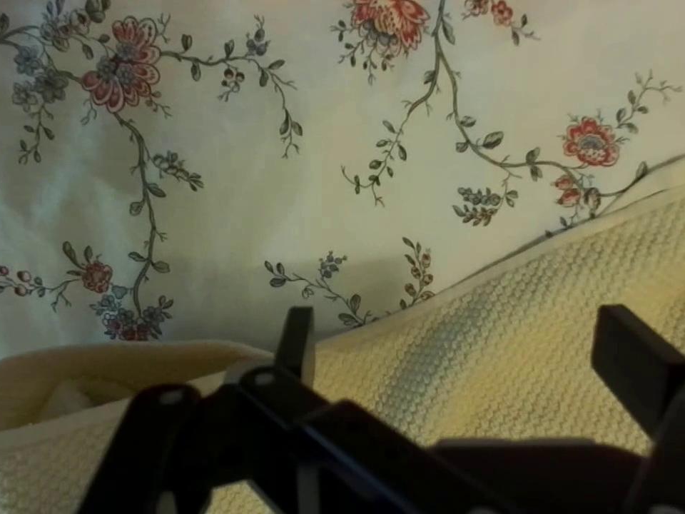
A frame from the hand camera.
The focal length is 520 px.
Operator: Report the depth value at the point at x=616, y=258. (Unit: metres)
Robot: 0.235
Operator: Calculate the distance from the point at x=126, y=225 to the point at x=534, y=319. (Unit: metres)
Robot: 0.191
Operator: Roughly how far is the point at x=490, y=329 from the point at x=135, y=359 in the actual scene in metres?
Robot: 0.161
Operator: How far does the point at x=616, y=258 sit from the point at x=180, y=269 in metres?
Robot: 0.202
